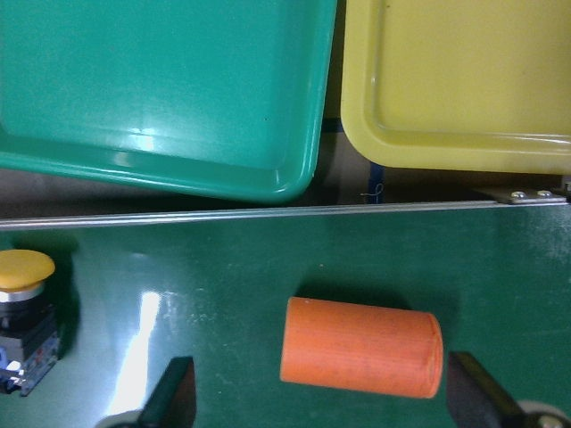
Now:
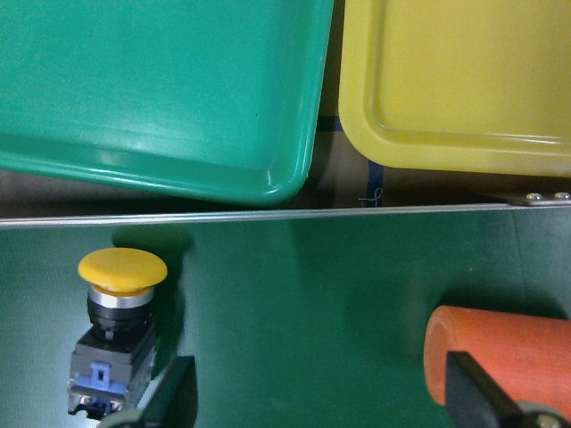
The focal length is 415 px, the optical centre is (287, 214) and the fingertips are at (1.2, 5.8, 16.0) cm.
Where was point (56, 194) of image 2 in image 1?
[86, 193]
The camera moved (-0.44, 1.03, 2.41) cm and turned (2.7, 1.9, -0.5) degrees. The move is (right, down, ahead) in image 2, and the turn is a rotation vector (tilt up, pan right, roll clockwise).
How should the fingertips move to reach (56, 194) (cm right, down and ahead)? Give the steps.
Match in image 1: (86, 193)
Lens distortion: small, but the point shifts too little to triangulate reliably
Depth ~ 27.9 cm
Right of the camera = (x - centre x) * depth / focal length = (56 - 287) * 27.9 / 415 = -15.5 cm
Down from the camera = (y - centre y) * depth / focal length = (194 - 214) * 27.9 / 415 = -1.3 cm
From the fingertips = (right, down, depth) - fingertips = (-15.5, -1.3, 27.9) - (1.2, 5.8, 16.0) = (-16.7, -7.1, 11.9) cm
Between the fingers? no
